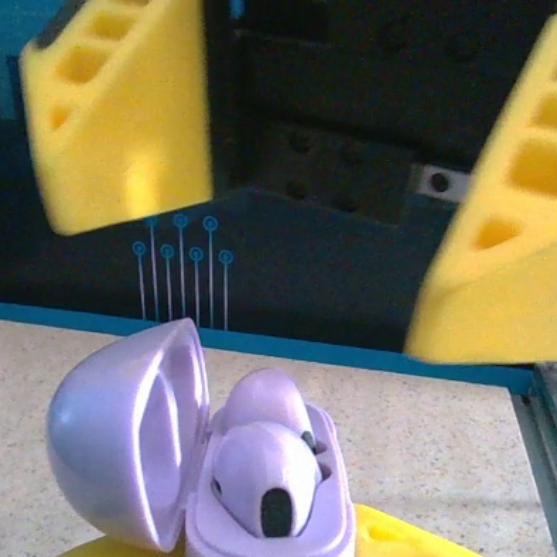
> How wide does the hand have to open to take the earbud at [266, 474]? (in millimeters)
13
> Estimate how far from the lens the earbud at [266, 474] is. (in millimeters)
61
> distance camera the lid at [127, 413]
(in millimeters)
58
